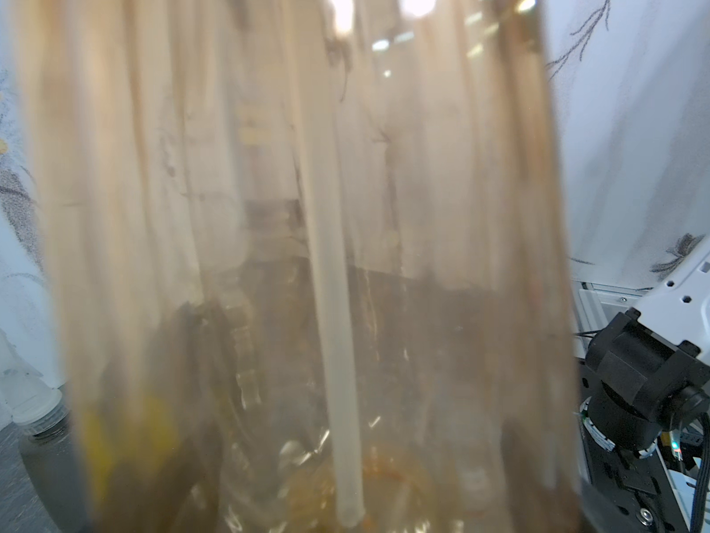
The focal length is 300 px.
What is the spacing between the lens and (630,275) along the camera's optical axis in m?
0.575

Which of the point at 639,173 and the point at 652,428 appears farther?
the point at 639,173

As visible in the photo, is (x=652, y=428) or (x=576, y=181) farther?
(x=576, y=181)

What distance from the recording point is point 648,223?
522mm

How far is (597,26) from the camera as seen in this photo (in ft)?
1.399

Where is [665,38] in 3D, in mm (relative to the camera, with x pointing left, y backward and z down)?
(-447, -410, -307)

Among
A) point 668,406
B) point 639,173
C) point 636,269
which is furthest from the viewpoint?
point 636,269

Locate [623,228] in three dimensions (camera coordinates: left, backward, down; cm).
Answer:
(-50.2, -53.8, -6.6)

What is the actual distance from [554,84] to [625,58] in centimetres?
9.4

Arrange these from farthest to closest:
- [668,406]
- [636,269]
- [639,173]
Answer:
[636,269], [639,173], [668,406]

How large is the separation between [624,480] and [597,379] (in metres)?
0.099

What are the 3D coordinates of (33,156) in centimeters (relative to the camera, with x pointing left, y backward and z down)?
(42.5, -40.5, -13.6)

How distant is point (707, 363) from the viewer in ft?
0.795

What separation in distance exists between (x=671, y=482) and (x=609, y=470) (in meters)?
0.048

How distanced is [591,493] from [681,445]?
0.335 metres

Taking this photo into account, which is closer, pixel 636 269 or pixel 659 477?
pixel 659 477

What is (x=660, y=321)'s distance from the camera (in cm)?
26.4

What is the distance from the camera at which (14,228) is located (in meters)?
0.445

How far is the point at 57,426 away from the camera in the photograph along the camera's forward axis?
0.256m

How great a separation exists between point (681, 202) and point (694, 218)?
0.124ft

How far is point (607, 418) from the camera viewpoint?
0.296 m

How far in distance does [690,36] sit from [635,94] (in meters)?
0.079

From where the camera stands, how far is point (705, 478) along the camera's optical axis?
248 mm
